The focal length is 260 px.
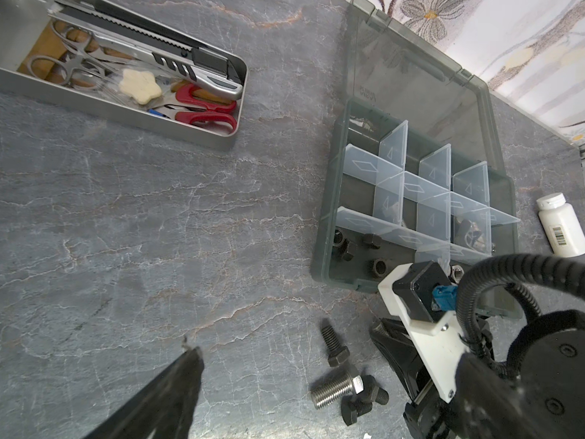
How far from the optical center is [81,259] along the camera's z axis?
219 millimetres

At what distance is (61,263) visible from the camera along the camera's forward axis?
21.6 cm

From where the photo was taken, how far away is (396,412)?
0.271 m

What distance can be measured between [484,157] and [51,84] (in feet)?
1.757

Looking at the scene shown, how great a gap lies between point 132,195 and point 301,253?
0.523 feet

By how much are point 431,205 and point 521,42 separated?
385 millimetres

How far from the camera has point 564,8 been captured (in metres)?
0.346

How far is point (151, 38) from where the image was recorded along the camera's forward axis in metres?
0.245

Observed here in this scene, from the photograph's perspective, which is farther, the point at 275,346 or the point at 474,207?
the point at 474,207

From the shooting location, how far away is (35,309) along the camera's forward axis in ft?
0.678

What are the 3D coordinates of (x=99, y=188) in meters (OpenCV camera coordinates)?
(-0.156, -0.024, 0.232)

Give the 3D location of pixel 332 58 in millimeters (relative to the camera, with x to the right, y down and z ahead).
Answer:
(55, -203, 338)

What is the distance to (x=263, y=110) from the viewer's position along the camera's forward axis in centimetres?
29.2

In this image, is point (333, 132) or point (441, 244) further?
point (333, 132)

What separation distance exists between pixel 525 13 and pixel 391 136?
34.4 cm

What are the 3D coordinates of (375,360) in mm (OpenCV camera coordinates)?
(94, 146, 275)

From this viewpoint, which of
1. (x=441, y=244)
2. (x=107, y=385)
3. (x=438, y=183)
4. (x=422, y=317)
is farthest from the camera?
(x=438, y=183)

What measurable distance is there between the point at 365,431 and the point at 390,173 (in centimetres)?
25.9

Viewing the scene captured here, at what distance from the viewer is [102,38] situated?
235 millimetres

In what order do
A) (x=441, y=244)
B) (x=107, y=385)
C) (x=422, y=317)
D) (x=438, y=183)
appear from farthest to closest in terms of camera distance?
1. (x=438, y=183)
2. (x=441, y=244)
3. (x=107, y=385)
4. (x=422, y=317)

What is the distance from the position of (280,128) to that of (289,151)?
0.026 metres

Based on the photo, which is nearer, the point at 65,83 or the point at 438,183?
the point at 65,83

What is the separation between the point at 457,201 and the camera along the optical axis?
31.0cm
